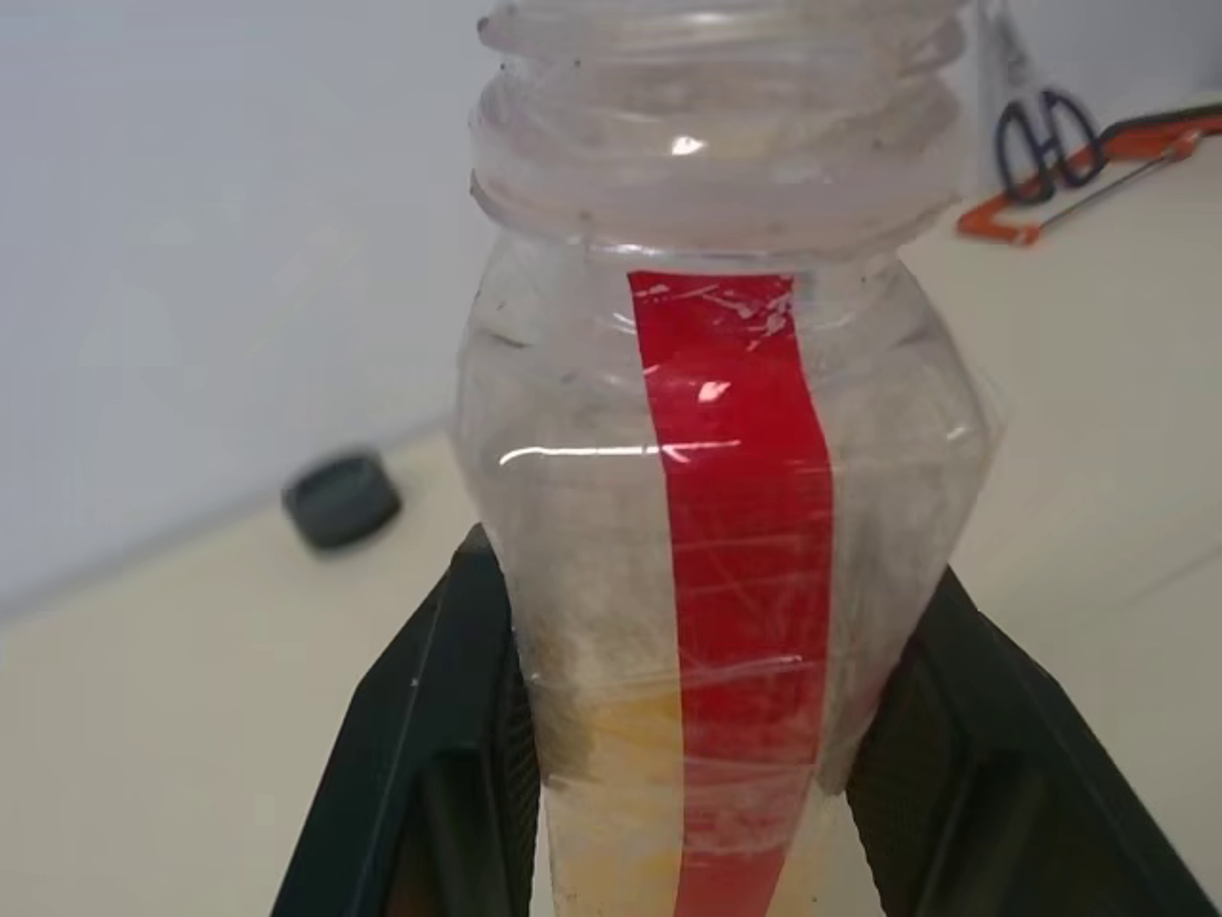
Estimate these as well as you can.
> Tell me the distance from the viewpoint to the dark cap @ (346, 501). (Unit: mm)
423 mm
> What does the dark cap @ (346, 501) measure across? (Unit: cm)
5.8 cm
